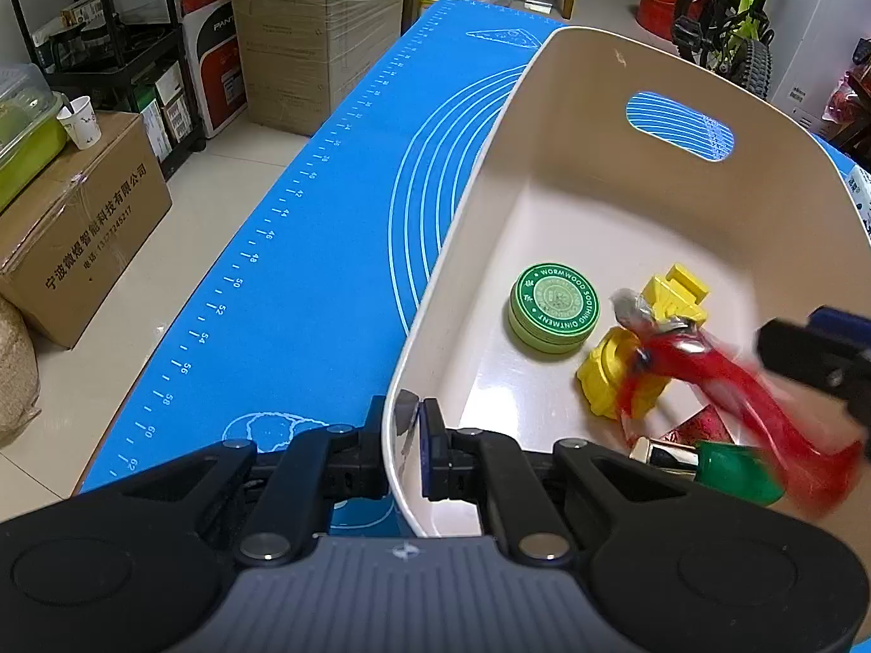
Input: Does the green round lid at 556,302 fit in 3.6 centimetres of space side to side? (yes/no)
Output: no
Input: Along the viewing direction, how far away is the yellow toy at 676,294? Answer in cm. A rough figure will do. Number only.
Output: 25
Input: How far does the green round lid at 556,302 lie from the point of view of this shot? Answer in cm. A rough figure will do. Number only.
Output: 24
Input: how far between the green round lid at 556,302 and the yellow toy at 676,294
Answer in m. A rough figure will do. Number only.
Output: 0.08
